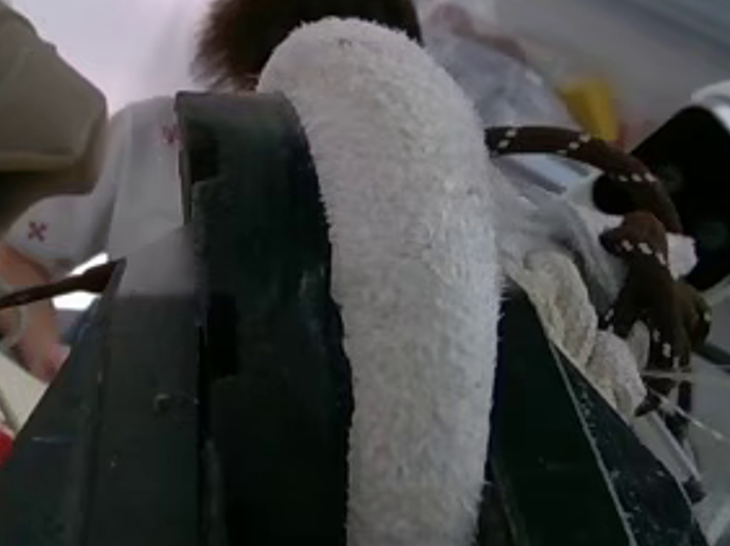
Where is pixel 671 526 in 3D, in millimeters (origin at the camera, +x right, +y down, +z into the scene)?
(18, 15, 65)

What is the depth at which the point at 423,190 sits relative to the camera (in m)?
0.07

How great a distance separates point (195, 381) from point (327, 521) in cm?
1.2

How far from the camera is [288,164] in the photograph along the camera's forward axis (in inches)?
2.92

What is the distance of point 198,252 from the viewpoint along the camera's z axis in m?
0.07

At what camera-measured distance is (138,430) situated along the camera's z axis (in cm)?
6.3

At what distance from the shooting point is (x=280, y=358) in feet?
0.22

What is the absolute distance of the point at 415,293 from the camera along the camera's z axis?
0.213 ft

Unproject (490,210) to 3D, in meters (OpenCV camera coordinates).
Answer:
(0.008, -0.004, 0.071)

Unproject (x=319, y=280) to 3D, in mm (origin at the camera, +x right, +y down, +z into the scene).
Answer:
(-3, 0, 69)

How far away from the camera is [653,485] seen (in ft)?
0.22

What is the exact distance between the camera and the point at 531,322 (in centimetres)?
7.9

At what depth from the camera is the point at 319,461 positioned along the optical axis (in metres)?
0.07
